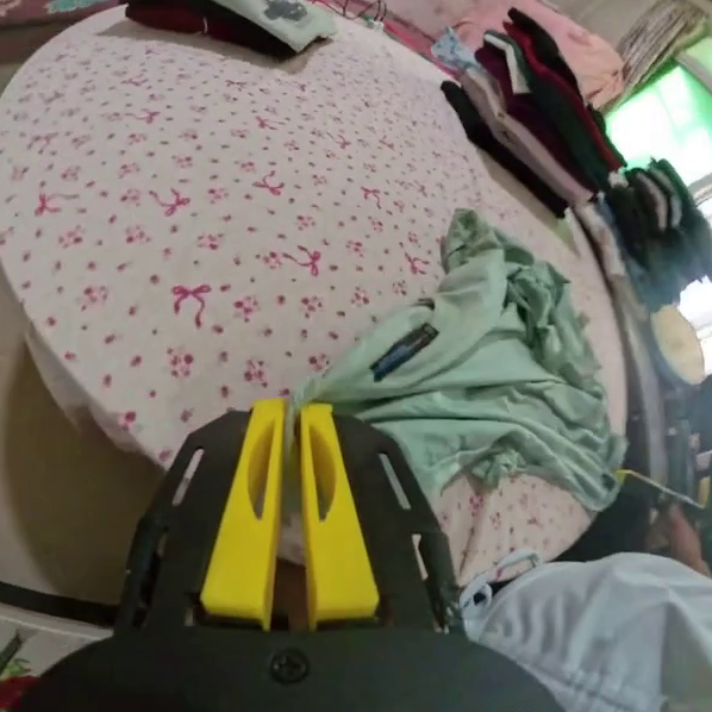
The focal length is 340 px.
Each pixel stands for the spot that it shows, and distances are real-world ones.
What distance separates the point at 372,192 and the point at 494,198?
336 mm

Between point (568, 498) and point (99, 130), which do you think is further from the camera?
point (568, 498)

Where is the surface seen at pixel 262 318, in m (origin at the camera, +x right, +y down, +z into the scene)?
(-0.065, -0.028, 0.230)

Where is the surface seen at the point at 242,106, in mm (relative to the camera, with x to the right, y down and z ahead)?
(-114, -292, 316)

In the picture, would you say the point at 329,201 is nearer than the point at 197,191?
No

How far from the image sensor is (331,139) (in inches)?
14.48

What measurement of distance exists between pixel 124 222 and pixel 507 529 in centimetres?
43.9

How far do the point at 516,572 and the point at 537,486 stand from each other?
0.104 m

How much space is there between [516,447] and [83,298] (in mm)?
394

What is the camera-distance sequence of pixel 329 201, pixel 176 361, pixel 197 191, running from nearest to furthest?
pixel 176 361, pixel 197 191, pixel 329 201

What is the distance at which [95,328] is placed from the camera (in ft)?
0.543

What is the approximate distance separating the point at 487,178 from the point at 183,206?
58.6 centimetres

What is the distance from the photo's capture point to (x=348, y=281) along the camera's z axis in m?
0.287

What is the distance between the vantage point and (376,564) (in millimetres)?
65

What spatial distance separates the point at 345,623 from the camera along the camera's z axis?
5.3 centimetres

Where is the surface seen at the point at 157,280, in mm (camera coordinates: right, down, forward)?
(-130, -55, 198)

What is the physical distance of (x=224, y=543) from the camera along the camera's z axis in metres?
0.062

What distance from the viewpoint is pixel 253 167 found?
0.928 feet

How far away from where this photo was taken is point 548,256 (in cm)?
62.4

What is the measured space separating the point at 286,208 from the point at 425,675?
313 mm

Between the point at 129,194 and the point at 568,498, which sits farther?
the point at 568,498

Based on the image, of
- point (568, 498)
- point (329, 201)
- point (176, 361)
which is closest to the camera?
point (176, 361)

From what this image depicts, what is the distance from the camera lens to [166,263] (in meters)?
0.206
